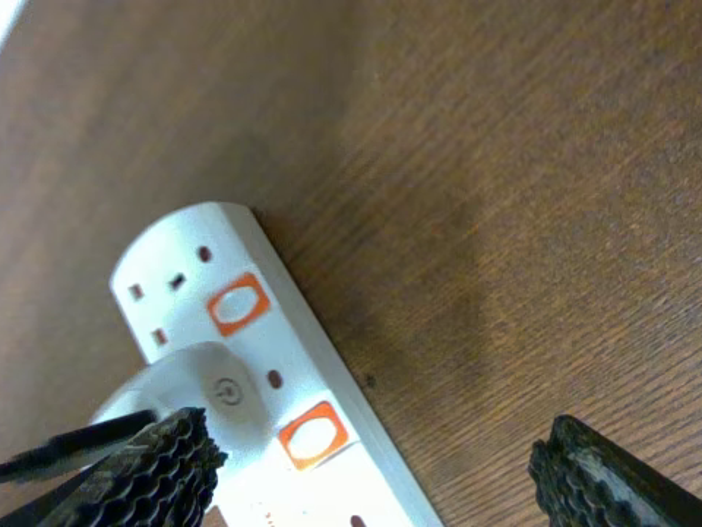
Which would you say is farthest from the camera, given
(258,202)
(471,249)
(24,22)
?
(24,22)

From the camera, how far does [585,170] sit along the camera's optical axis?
0.141 metres

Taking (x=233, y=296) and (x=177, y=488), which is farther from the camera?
(x=233, y=296)

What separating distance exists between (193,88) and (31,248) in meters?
0.149

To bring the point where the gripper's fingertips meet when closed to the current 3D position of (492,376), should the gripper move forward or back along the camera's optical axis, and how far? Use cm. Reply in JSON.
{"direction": "forward", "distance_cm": 6.0}

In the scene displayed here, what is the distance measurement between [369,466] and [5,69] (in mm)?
321

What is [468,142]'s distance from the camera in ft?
0.522

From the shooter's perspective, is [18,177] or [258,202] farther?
[18,177]

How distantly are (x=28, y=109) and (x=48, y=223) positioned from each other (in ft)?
0.234

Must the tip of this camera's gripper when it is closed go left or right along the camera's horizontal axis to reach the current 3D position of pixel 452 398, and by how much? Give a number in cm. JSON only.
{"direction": "right", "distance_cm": 2.9}

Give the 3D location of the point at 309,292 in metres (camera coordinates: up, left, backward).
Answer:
(-0.011, 0.016, -0.191)

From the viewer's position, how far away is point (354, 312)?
0.593 ft

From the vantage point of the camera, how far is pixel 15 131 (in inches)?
11.64

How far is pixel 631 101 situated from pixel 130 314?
199mm

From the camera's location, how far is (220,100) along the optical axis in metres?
0.215

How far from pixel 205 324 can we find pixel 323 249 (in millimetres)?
53

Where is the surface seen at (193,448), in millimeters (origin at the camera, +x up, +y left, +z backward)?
(-35, 29, -91)

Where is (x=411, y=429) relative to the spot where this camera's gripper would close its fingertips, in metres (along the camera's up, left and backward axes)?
(-0.025, -0.016, -0.074)

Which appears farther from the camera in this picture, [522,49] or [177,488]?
[522,49]

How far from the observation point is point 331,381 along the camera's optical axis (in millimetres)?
165

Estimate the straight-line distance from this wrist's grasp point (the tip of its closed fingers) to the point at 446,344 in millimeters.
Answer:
74

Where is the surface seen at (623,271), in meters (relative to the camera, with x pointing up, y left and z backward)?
(-0.002, -0.081, -0.136)

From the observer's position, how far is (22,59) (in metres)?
0.291

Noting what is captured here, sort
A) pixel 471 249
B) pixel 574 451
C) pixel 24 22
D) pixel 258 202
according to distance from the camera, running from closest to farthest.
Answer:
pixel 574 451, pixel 471 249, pixel 258 202, pixel 24 22

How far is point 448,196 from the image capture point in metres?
0.163

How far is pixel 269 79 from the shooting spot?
0.661 feet

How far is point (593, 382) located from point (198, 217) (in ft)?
0.490
